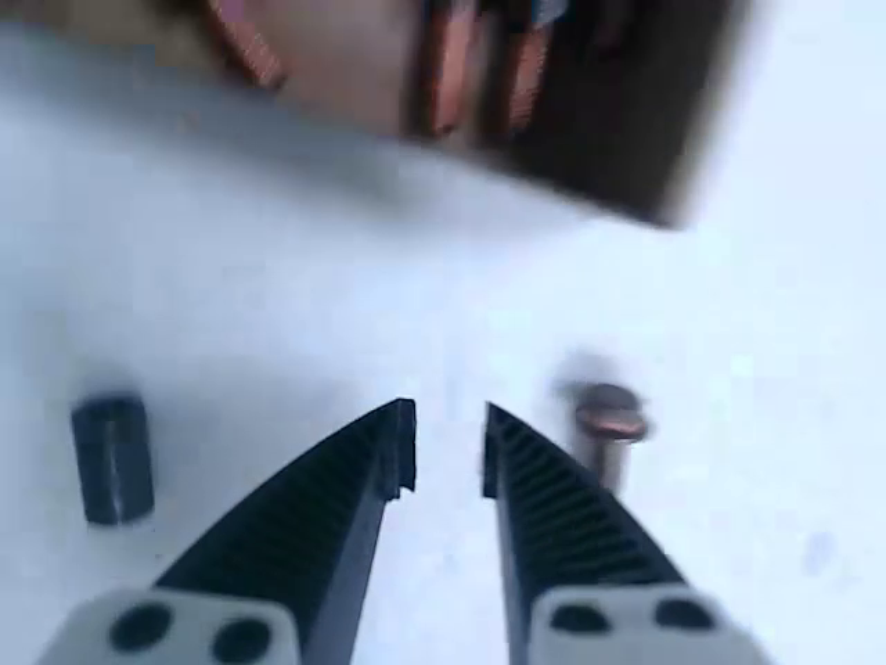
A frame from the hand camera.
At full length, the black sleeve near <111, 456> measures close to 3.5 cm.
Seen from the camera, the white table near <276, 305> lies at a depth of 16.9 cm.
